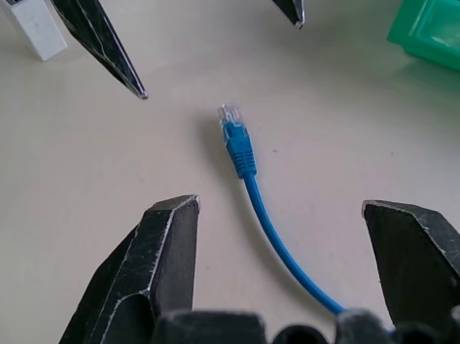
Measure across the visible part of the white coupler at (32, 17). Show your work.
Actual size ≈ 2.0 cm
Edges: (17, 28), (47, 7)
Size in pixels = sqrt((47 - 17)^2 + (28 - 7)^2) = 37 px
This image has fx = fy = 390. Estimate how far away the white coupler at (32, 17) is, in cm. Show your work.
Depth = focal length * actual size / size in pixels = 390 * 2.0 / 37 = 21.1 cm
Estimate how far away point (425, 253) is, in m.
0.07
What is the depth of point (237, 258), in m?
0.18
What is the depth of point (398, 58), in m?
0.23
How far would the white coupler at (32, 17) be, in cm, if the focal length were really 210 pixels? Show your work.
Depth = focal length * actual size / size in pixels = 210 * 2.0 / 37 = 11.4 cm
